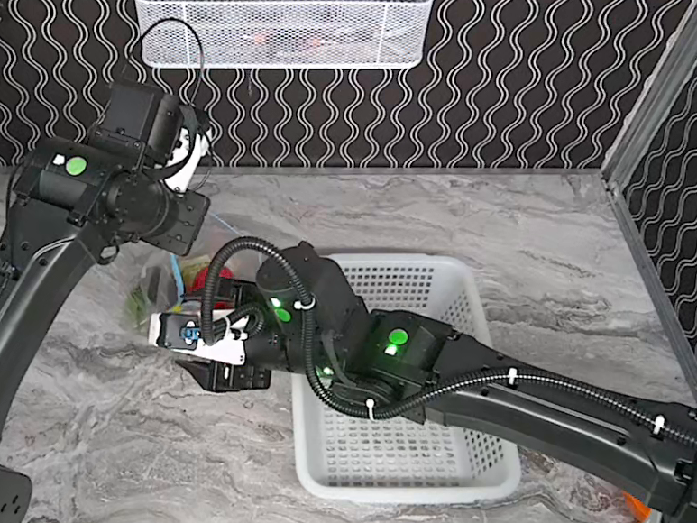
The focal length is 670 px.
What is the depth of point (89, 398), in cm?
95.6
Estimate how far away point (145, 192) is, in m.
0.559
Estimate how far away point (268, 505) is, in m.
0.863
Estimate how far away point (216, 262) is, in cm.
52.2
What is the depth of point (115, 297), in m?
1.065
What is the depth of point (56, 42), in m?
1.078
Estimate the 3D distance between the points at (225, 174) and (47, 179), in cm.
74.5
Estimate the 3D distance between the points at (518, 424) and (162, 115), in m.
0.377
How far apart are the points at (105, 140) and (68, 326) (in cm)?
53.4
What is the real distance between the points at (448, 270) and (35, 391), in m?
0.619
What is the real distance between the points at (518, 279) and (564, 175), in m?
0.282
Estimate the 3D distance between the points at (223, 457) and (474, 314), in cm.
39.2
